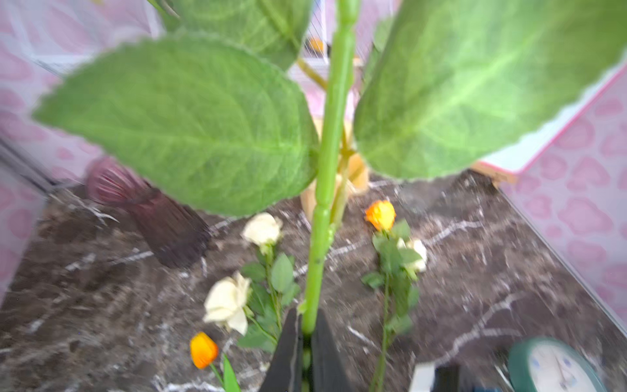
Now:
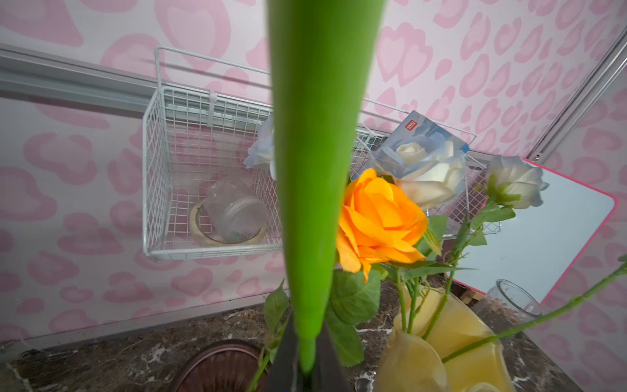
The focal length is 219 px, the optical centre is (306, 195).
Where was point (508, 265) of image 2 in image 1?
hidden
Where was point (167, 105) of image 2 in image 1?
out of view
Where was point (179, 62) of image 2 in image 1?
out of view
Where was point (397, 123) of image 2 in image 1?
out of view
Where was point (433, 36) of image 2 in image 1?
out of view
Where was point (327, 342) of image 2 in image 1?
on the gripper
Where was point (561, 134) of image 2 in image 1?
out of view
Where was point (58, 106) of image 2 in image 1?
out of view
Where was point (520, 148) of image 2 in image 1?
out of view
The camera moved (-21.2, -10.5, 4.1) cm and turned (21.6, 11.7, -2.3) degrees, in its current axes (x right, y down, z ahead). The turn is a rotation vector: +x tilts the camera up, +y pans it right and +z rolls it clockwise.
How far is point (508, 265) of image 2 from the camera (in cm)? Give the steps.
In image 1: hidden, so can't triangulate
Depth ≈ 59.4 cm
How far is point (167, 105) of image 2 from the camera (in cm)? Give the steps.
In image 1: out of view, so can't triangulate
Depth ≈ 23.9 cm
